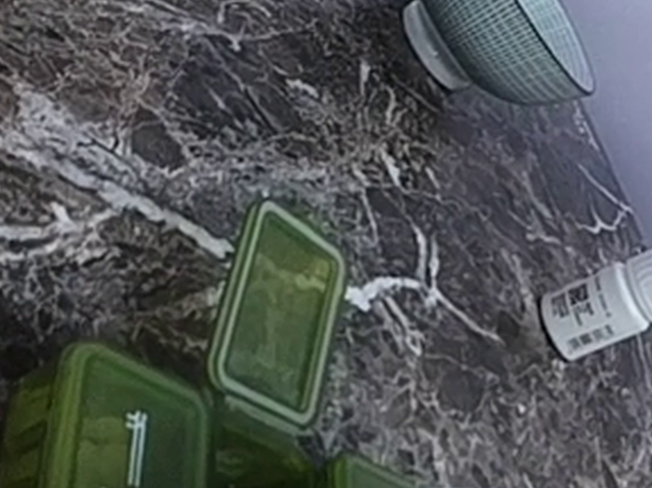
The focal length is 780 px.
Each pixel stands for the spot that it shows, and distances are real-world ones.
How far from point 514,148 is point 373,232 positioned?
0.190m

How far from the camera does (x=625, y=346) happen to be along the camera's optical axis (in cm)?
42.0

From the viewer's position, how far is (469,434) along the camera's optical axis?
0.780 ft

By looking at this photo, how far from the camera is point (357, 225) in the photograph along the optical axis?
0.241 meters

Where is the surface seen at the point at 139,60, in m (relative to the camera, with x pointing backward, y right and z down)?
(-0.191, -0.048, -0.047)

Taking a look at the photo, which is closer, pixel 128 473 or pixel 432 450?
pixel 128 473

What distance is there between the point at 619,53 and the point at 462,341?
52.7cm

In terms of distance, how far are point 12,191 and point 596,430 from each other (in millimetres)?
275

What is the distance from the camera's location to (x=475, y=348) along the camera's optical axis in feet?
0.882

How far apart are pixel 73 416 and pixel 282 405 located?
50 millimetres

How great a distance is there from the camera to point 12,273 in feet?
0.446

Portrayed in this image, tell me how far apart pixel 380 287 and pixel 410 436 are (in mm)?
47

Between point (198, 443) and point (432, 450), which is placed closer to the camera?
point (198, 443)

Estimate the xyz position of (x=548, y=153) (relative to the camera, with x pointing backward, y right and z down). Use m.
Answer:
(-0.463, 0.135, -0.057)

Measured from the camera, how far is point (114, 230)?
0.529 ft

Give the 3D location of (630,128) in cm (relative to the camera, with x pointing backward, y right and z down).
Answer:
(-67.7, 27.8, -11.1)

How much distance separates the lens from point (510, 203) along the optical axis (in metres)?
0.363

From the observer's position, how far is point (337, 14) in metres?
0.301

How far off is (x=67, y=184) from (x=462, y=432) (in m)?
0.144

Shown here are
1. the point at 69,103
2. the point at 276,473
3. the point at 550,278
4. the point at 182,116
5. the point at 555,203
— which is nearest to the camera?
the point at 276,473

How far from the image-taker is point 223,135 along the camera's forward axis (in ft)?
0.679

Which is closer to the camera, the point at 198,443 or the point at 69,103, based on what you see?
the point at 198,443

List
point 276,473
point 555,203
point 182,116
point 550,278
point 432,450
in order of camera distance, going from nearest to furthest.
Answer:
point 276,473, point 182,116, point 432,450, point 550,278, point 555,203
